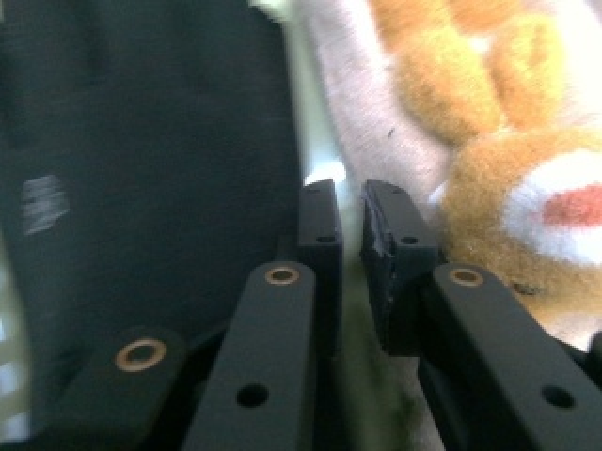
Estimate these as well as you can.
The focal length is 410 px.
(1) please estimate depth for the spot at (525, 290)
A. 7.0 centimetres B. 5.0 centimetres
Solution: A
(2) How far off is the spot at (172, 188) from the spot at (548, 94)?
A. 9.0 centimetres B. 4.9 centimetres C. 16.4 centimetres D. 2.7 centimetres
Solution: A
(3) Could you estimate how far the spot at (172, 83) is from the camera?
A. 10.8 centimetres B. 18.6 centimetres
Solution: A
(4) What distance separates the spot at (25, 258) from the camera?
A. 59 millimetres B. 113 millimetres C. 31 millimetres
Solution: B
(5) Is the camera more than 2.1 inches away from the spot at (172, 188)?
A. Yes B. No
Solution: A
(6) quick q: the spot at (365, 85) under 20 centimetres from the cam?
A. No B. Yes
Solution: B
